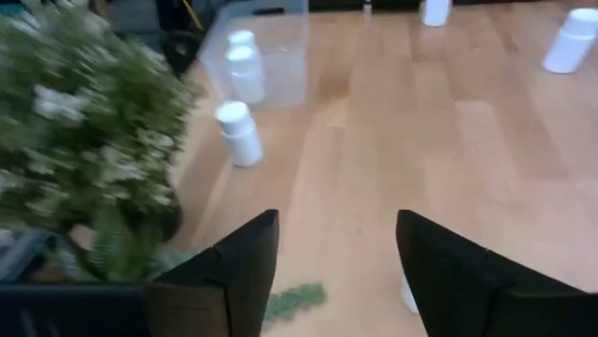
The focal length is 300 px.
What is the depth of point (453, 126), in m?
0.37
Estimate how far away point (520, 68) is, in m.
0.43
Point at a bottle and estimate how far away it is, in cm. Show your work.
Pixel: (234, 113)
Opposite edges: (228, 101), (251, 166)
Size in pixels = √((251 - 228)² + (166 - 101)²) = 69 px
Actual size ≈ 7.9 cm
Depth = focal length × actual size / size in pixels = 300 × 7.9 / 69 = 34.3 cm
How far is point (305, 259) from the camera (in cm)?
27.7
